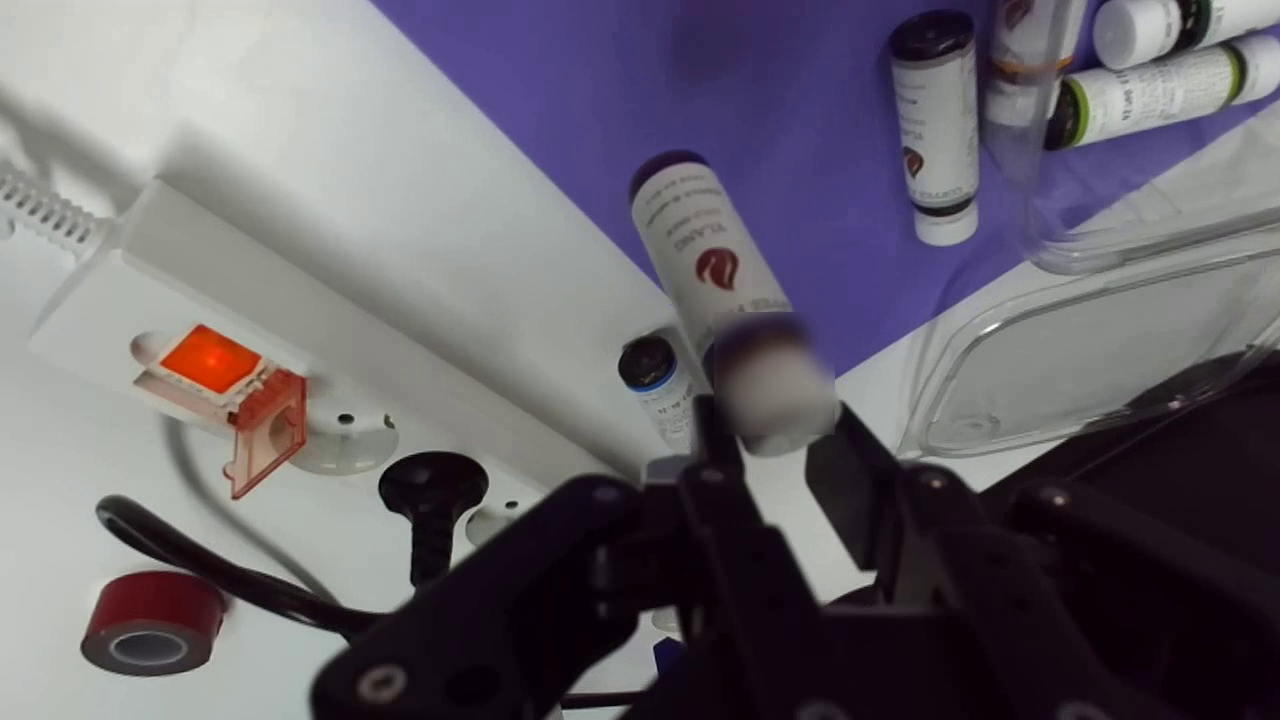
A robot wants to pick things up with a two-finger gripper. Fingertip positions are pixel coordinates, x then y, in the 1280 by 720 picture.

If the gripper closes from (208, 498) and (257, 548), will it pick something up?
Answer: Yes

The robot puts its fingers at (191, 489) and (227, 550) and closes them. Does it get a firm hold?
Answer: Yes

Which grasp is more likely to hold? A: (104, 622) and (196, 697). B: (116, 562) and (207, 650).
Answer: B

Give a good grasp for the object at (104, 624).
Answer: [[65, 603], [247, 621]]

